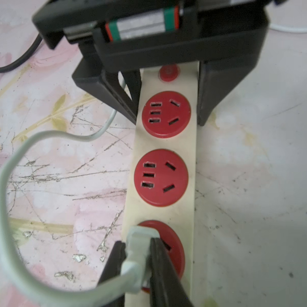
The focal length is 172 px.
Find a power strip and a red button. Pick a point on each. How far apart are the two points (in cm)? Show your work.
Power strip: pixel (165, 143), depth ≈ 12.8 cm
Red button: pixel (169, 72), depth ≈ 14.4 cm
Difference in the image plane ≈ 5.7 cm
Depth difference = 14.4 - 12.8 = 1.6 cm
Distance = √(difference in the image plane² + depth difference²) = √(5.7² + 1.6²) = 5.9 cm
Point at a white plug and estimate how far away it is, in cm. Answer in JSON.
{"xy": [138, 254], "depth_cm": 7.9}
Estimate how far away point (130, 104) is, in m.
0.133
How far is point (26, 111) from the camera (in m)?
0.236
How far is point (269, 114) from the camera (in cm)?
14.0
